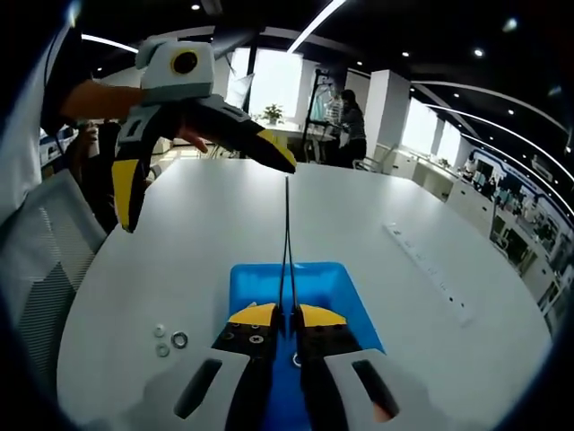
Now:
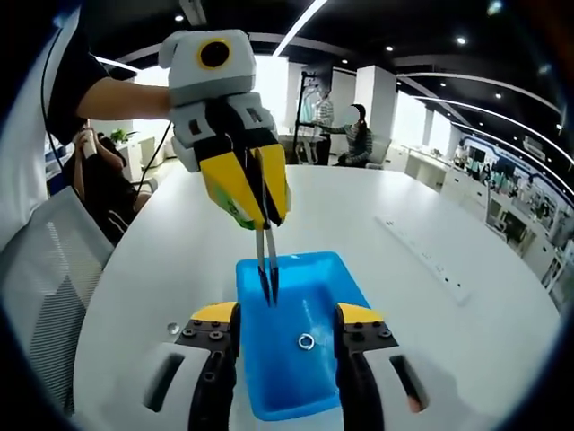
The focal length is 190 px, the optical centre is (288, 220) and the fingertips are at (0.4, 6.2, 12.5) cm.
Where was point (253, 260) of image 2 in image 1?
[251, 266]
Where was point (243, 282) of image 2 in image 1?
[238, 288]
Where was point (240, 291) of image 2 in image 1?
[234, 297]
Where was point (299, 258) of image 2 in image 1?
[302, 267]
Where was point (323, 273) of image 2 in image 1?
[327, 285]
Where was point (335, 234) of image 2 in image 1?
[340, 240]
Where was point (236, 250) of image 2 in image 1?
[234, 251]
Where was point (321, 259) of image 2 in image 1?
[326, 270]
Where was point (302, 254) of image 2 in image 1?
[306, 263]
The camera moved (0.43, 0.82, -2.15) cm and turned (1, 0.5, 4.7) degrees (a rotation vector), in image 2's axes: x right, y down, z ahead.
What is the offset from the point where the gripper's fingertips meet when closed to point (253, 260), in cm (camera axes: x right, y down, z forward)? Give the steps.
In image 1: (251, 266)
Lens distortion: small
Corrected for the turn = (251, 266) rotated by (-1, -0.5, -4.7) degrees = (253, 273)
Parallax in y = 273 - 260 = 13 px
Pixels from centre = 273 - 220 = 53 px
Depth = (focal length * move down - pixels from centre * move ahead) / parallax = (190 * 0.82 - 53 * (-2.15)) / 13 = (155.8 - (-113.95)) / 13 = 269.75 / 13 = 20.8 cm
Right of the camera: about -4.0 cm
Down from the camera: about 4.5 cm
Offset = (right, down, depth) - fingertips = (-4.0, 4.5, 20.8) - (0.4, 6.2, 12.5) = (-4.4, -1.7, 8.3) cm
Between the fingers? no
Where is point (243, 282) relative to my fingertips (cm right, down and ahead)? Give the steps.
In image 1: (238, 288)
Lens distortion: too large to triangulate
Depth: about 19.9 cm
Right of the camera: about -5.0 cm
Down from the camera: about 6.8 cm
Offset = (right, down, depth) - fingertips = (-5.0, 6.8, 19.9) - (0.4, 6.2, 12.5) = (-5.4, 0.6, 7.4) cm
Between the fingers? no
